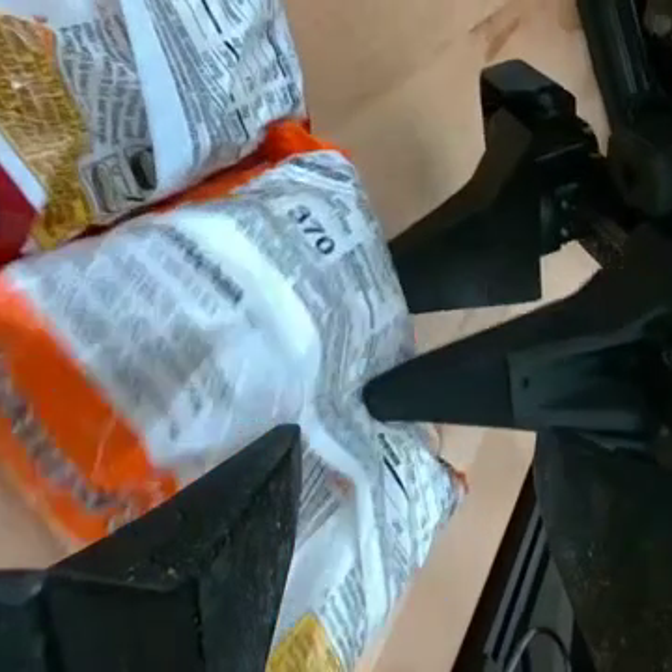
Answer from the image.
To center on the red packet @ (38, 112), the arm must translate left.
In the gripper frame, the vertical correction needed to align with the red packet @ (38, 112) is 2.2in up.
